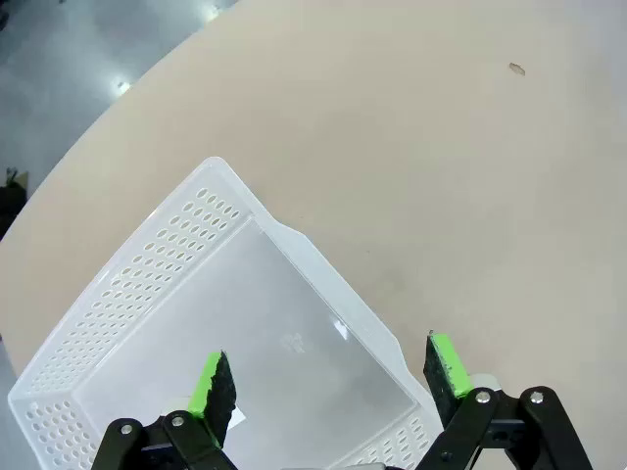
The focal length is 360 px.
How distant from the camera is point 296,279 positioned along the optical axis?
0.803 feet

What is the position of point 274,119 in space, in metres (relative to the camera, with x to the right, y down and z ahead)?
(-0.029, -0.092, 0.259)

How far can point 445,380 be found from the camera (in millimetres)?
103

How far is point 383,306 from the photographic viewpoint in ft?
0.76

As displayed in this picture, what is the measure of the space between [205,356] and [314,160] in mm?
166

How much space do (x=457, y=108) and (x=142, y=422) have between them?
35.7cm

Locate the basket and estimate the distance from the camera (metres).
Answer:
(126,295), 0.222 metres

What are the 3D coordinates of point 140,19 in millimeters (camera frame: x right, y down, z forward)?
(-854, -1092, 1368)

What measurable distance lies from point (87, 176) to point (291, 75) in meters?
0.21

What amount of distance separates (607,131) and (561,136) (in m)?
0.06

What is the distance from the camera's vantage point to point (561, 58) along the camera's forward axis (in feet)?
0.76

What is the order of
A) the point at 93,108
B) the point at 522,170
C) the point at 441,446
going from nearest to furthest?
1. the point at 441,446
2. the point at 522,170
3. the point at 93,108

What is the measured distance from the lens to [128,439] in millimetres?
79

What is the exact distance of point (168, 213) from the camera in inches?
7.45

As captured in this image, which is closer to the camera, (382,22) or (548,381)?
(548,381)

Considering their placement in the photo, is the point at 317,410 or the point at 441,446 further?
the point at 317,410

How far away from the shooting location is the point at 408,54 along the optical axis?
9.90 inches

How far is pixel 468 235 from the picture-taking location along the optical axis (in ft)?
0.75
